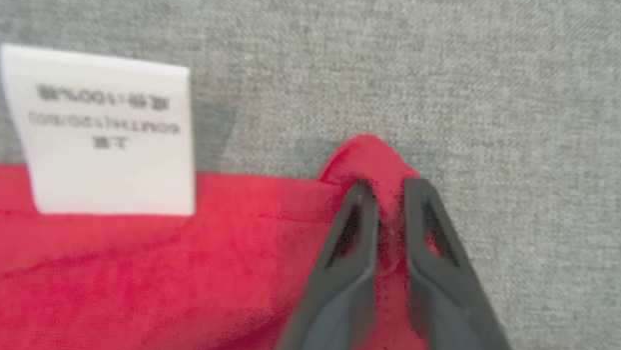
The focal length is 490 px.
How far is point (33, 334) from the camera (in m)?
0.09
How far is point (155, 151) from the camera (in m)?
0.08
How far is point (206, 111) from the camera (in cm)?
9.6
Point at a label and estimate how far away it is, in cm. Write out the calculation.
Position in the image: (99, 108)
Endpoints: (16, 128), (191, 130)
Size in the image = √((191 - 16)² + (130 - 128)²) = 175 px
Physical size ≈ 2.6 cm
Depth = focal length · physical size / size in the image = 490 · 2.6 / 175 = 7.3 cm
